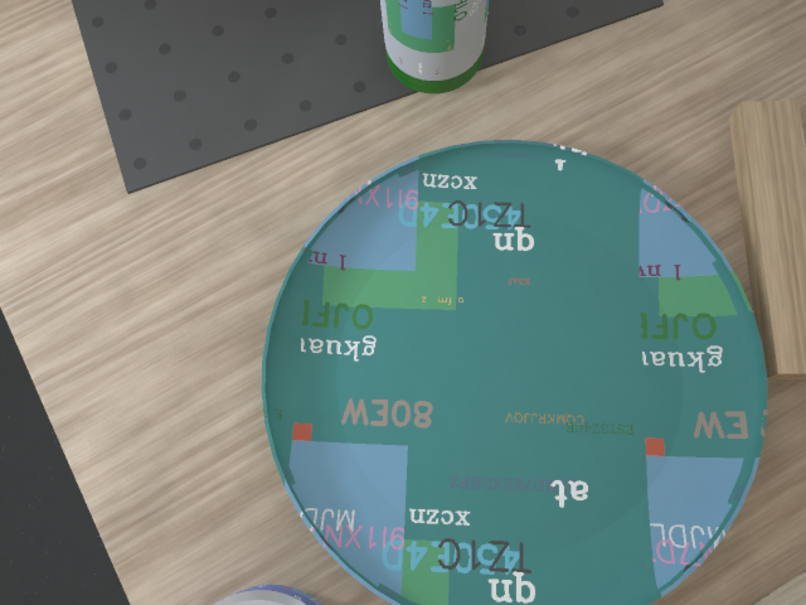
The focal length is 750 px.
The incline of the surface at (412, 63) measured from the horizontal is 90 degrees.
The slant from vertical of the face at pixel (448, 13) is 0 degrees.
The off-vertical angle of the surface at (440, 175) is 68 degrees.
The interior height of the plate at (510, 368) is 1.7 centimetres.
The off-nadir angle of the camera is 15 degrees.
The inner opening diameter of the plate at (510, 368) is 26.4 centimetres.
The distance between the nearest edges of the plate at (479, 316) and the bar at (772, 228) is 0.6 centimetres.
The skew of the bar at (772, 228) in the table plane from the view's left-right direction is 90 degrees.
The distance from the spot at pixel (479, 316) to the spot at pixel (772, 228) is 16.9 centimetres.
